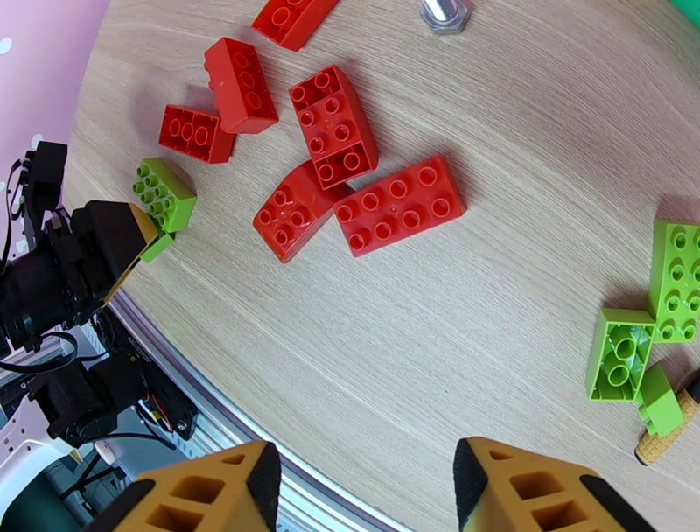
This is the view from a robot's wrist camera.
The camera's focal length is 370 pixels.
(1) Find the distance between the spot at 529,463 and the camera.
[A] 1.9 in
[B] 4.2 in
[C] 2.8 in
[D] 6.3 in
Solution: C
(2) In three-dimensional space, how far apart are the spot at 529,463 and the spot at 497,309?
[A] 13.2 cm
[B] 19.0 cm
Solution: A
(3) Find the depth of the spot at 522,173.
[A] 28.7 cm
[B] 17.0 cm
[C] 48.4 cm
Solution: B
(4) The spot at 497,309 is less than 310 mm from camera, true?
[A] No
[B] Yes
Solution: B
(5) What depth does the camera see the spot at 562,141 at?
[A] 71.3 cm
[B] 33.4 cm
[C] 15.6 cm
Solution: C
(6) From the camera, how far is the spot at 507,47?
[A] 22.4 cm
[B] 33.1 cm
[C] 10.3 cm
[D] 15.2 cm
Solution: D
